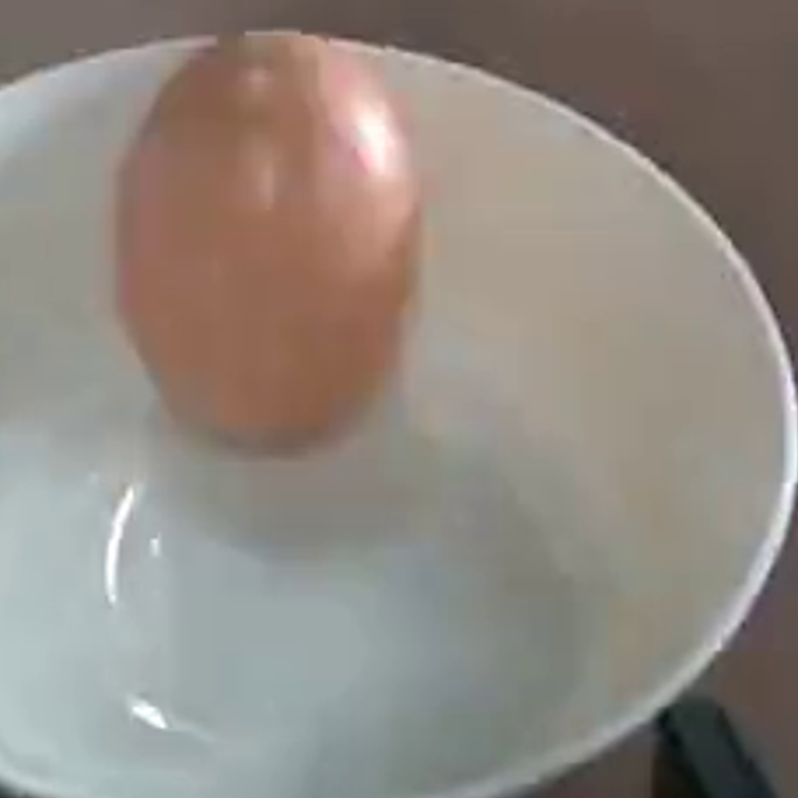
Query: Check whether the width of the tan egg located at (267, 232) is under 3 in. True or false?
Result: true
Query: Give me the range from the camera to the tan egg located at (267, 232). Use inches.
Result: 6.9 in
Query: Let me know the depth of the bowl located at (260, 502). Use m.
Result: 0.192 m
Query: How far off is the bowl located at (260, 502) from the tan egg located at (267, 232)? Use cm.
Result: 4.1 cm
